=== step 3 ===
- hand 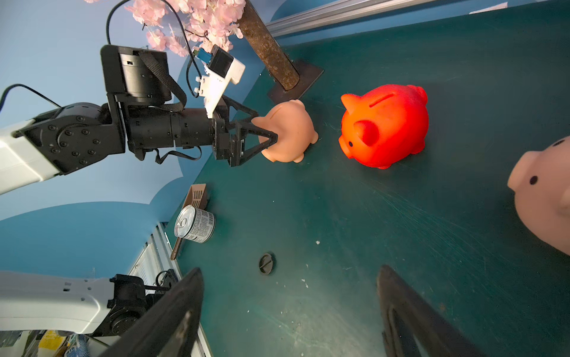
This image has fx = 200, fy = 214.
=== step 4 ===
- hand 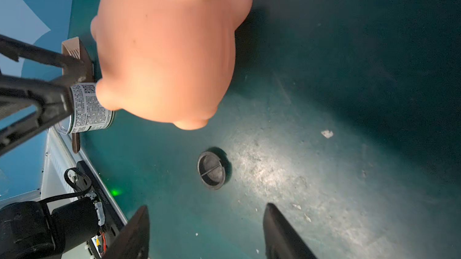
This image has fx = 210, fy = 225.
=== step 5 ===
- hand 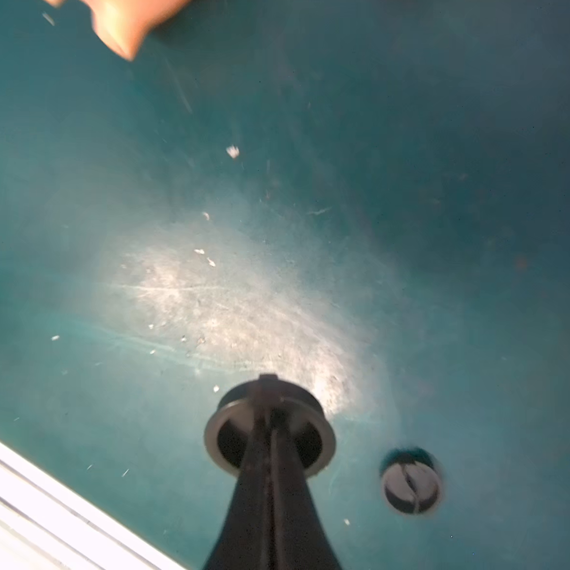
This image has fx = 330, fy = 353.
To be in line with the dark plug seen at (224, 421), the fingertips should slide 1.1 cm left.
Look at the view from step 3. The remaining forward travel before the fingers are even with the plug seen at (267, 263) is 20.0 cm.
